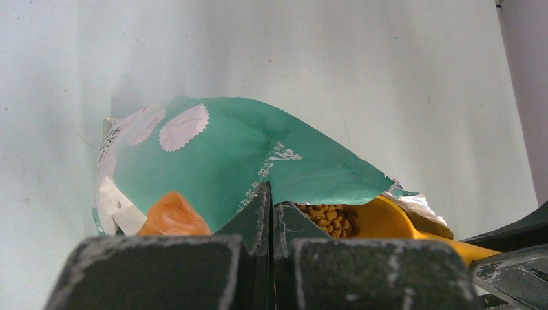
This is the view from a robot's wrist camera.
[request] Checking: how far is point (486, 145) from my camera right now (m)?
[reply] 0.593
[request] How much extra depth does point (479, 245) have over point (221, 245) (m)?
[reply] 0.158
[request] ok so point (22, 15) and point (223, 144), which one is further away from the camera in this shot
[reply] point (22, 15)
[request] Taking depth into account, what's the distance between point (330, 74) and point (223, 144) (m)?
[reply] 0.410
